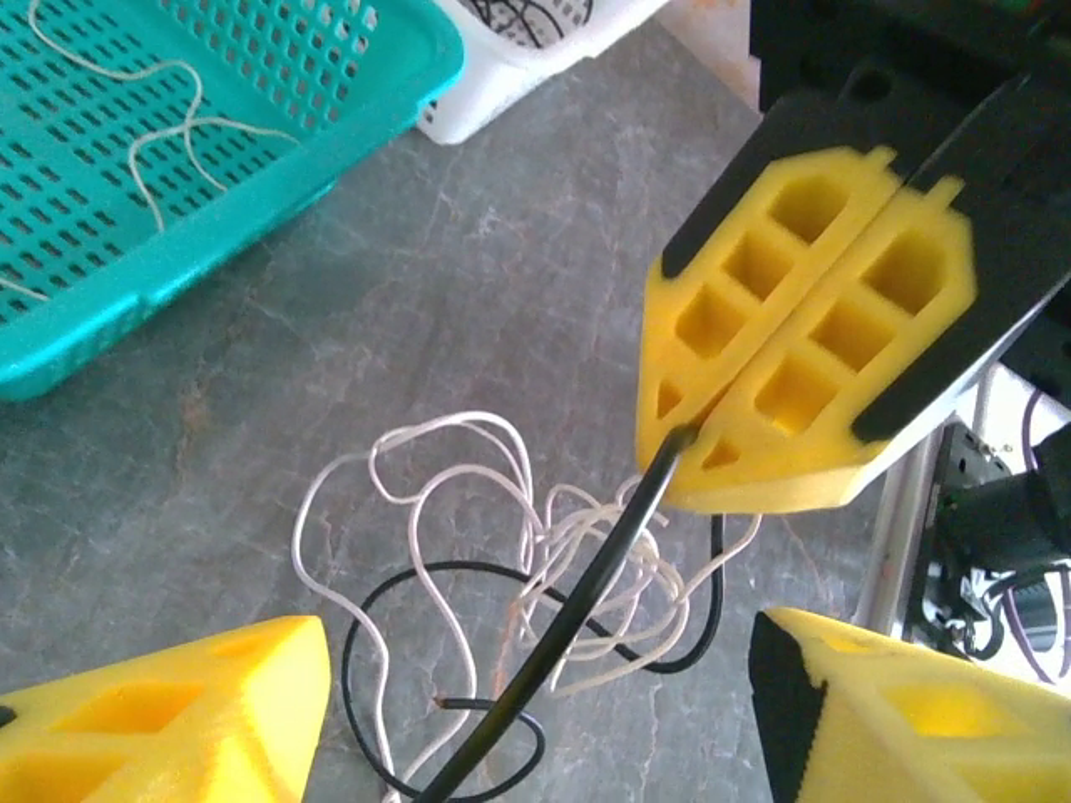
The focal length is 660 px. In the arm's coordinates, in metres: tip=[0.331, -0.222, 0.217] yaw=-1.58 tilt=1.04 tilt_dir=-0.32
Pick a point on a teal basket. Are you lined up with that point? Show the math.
Teal basket: at (340, 74)
Going straight down, the gripper lands at: (298, 725)
Error right in the image: about -0.039 m (measured in the arm's xy plane; from this camera angle, the point appears right of the landing spot)
Error up in the image: about 0.286 m
Image right, in the arm's axes = (cos(yaw), sin(yaw)) = (cos(-1.58), sin(-1.58)) = (-0.009, -1.000)
Image up, in the arm's axes = (-sin(yaw), cos(yaw)) = (1.000, -0.009)
Move = error right * image right + error up * image up = -0.039 * (-0.009, -1.000) + 0.286 * (1.000, -0.009) = (0.286, 0.036) m
New position = tip + move = (0.331, -0.222) + (0.286, 0.036) = (0.617, -0.186) m
Distance to move = sqrt(0.286^2 + 0.036^2) = 0.288 m
Lined up (within 0.02 m)? 0.288 >= 0.02, so no
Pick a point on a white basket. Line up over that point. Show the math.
White basket: at (507, 67)
Going straight down, the gripper lands at: (298, 725)
Error right in the image: about 0.033 m
Error up in the image: about 0.282 m
Image right, in the arm's axes = (cos(yaw), sin(yaw)) = (cos(-1.58), sin(-1.58)) = (-0.009, -1.000)
Image up, in the arm's axes = (-sin(yaw), cos(yaw)) = (1.000, -0.009)
Move = error right * image right + error up * image up = 0.033 * (-0.009, -1.000) + 0.282 * (1.000, -0.009) = (0.282, -0.036) m
New position = tip + move = (0.331, -0.222) + (0.282, -0.036) = (0.613, -0.258) m
Distance to move = sqrt(0.282^2 + (-0.036)^2) = 0.284 m
Lined up to begin with (within 0.02 m)? 0.284 >= 0.02, so no
